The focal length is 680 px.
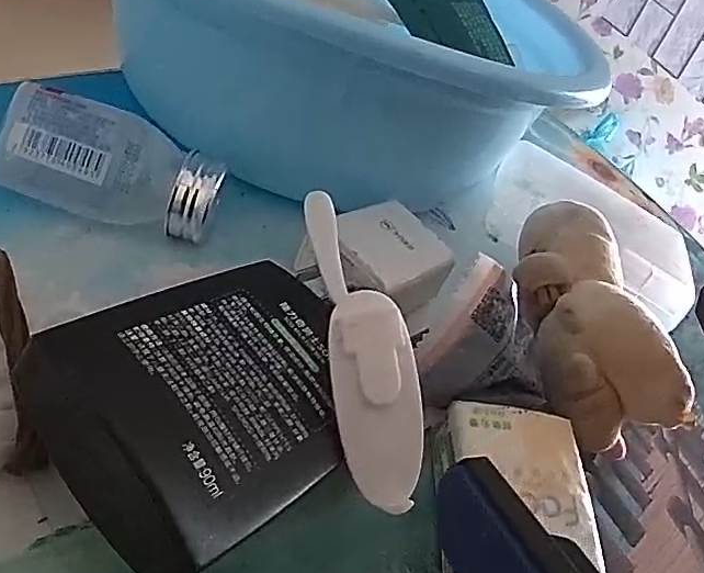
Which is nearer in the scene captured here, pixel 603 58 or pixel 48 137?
pixel 48 137

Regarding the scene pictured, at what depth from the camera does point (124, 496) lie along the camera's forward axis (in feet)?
0.378

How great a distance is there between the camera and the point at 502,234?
0.321 m

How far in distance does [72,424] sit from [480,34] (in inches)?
8.99

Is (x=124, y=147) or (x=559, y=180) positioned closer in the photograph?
(x=124, y=147)

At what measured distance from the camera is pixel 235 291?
0.171 m

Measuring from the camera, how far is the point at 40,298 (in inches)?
7.53

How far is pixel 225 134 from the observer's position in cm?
24.2

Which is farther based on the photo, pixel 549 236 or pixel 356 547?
pixel 549 236

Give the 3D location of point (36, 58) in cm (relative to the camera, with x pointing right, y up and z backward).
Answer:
(-64.4, 48.8, -124.9)

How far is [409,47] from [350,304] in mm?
77

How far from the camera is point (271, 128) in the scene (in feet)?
0.765

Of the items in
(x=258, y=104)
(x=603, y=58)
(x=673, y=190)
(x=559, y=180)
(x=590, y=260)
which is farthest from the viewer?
(x=673, y=190)

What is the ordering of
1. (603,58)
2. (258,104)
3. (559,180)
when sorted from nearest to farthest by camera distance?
(258,104), (603,58), (559,180)

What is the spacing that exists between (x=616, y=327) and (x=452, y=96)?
94 millimetres

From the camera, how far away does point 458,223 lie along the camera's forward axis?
311 mm

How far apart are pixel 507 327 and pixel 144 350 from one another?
0.109 metres

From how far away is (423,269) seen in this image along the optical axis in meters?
0.231

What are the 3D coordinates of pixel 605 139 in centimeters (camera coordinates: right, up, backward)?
(56.4, 29.9, -136.6)

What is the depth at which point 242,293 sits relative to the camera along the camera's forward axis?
173mm

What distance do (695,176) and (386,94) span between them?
4.470ft

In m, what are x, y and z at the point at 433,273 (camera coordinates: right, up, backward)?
(0.029, 0.004, -0.237)

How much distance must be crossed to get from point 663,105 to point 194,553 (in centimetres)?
148.3
